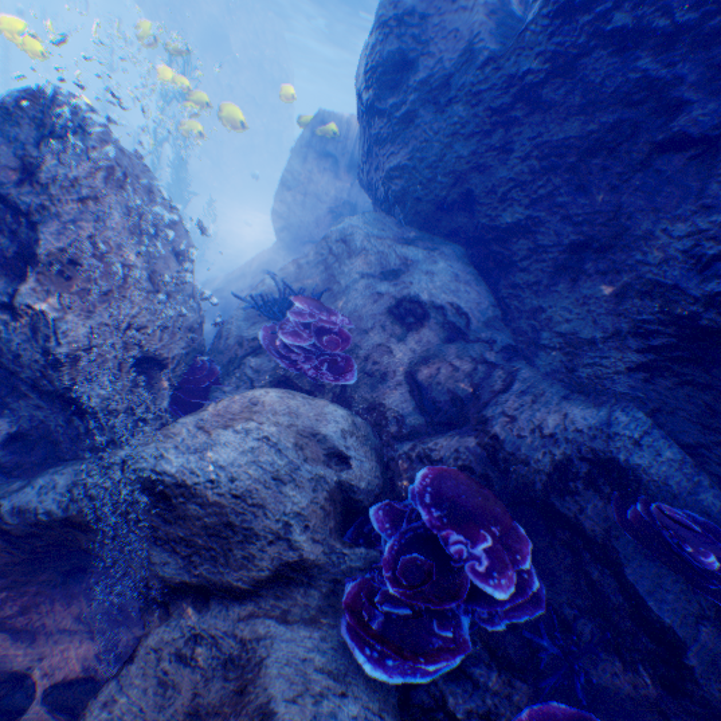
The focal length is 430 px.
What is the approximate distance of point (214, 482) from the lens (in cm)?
315

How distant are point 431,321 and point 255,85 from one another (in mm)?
34264

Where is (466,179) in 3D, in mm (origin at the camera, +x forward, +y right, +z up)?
(5702, 1388, 2339)

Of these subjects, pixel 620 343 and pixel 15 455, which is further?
pixel 15 455

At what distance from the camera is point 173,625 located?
10.1ft

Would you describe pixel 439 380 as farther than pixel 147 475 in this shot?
Yes

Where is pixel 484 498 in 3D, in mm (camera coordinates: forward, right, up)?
(3495, 1031, -1160)

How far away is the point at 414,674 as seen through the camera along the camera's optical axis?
2.66 m

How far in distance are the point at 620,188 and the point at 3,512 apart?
6111 millimetres

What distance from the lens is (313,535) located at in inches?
131

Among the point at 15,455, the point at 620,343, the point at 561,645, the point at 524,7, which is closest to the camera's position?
the point at 561,645

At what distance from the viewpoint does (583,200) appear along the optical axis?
456cm

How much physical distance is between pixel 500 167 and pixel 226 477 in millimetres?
4689

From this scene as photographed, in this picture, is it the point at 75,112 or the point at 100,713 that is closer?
the point at 100,713

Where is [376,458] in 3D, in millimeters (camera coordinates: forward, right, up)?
(4161, 162, -973)

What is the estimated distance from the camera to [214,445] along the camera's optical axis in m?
3.31

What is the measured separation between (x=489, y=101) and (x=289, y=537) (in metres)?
5.27

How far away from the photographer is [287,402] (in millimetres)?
3966

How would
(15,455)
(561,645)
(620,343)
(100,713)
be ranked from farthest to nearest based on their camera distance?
(15,455)
(620,343)
(561,645)
(100,713)

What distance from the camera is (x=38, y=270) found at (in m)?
3.83

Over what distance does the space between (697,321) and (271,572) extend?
3829 millimetres

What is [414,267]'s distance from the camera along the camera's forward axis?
6277 millimetres

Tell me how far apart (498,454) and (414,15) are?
610 cm
